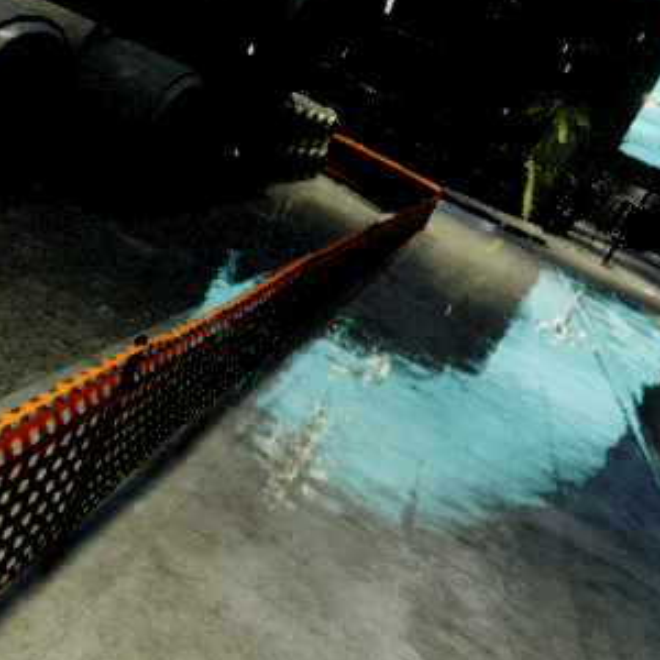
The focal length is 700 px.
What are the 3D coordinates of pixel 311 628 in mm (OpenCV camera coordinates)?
(-106, 1486, 3544)

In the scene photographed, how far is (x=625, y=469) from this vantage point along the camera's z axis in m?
8.07

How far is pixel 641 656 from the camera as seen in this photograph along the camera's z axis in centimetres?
476

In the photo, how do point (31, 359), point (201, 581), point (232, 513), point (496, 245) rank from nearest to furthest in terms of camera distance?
point (201, 581) < point (232, 513) < point (31, 359) < point (496, 245)

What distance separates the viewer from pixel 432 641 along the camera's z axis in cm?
390

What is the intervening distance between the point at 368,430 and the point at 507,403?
2893 millimetres

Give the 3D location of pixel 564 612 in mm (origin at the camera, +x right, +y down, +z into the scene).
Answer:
(1500, 1839, 4801)

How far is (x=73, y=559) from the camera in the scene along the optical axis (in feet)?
10.5

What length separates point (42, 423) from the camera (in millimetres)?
2414

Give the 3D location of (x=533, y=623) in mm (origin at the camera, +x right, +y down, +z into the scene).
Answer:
(1229, 1805, 4517)

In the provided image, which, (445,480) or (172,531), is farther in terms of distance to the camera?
(445,480)

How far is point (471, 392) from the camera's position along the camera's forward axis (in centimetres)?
810

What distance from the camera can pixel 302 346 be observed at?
702cm

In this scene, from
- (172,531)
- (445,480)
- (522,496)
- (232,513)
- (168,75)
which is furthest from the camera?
(168,75)

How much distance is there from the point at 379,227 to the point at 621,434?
399cm

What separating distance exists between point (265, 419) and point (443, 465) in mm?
1653

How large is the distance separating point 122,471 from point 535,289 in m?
15.3

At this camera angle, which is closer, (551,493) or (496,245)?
(551,493)

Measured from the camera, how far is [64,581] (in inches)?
120

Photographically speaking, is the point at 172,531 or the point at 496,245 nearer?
the point at 172,531

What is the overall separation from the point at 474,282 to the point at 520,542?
9.69 metres

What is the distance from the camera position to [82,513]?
3.42 m

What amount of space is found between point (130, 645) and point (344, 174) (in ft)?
60.2
